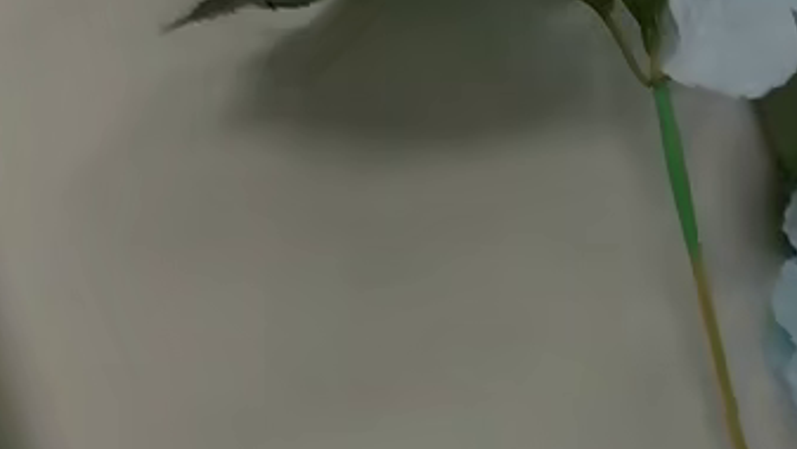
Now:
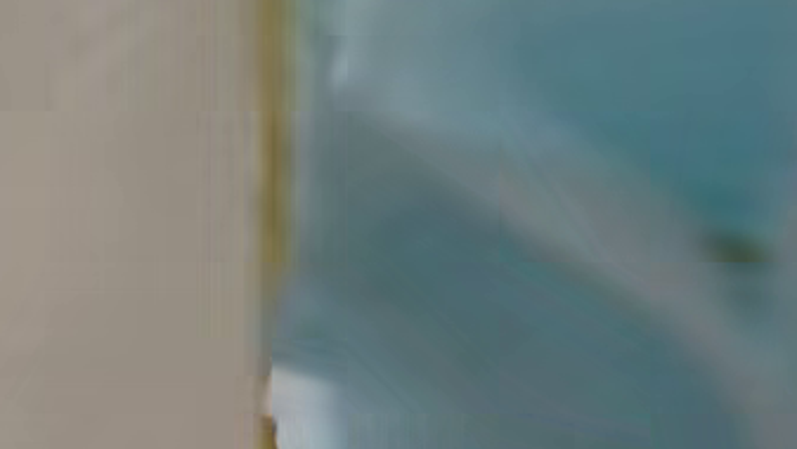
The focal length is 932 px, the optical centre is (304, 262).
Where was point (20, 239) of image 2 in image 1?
[653, 316]
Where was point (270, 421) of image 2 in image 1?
[733, 408]
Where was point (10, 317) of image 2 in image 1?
[642, 344]
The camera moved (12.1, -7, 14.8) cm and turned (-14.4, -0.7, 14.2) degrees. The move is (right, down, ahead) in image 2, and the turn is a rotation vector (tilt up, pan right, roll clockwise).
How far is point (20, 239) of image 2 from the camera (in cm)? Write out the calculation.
In image 1: (653, 316)
Lens distortion: small
With the camera's turn undone = (653, 316) rotated by (14.4, 0.7, -14.2) degrees = (649, -11)
Shift in x = 649 - 20 = 629 px
Pixels from centre = 649 - 304 = 345 px
Depth = (focal length · move right - pixels from centre · move ahead) / shift = (932 · 12.1 - 345 · 14.8) / 629 = (11277.2 - 5106) / 629 = 6171.2 / 629 = 9.8 cm
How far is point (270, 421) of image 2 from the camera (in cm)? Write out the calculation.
In image 1: (733, 408)
Lens distortion: small
With the camera's turn undone = (733, 408) rotated by (14.4, 0.7, -14.2) degrees = (744, 62)
Shift in x = 744 - 270 = 474 px
Pixels from centre = 744 - 304 = 440 px
Depth = (focal length · move right - pixels from centre · move ahead) / shift = (932 · 12.1 - 440 · 14.8) / 474 = (11277.2 - 6512) / 474 = 4765.2 / 474 = 10.1 cm
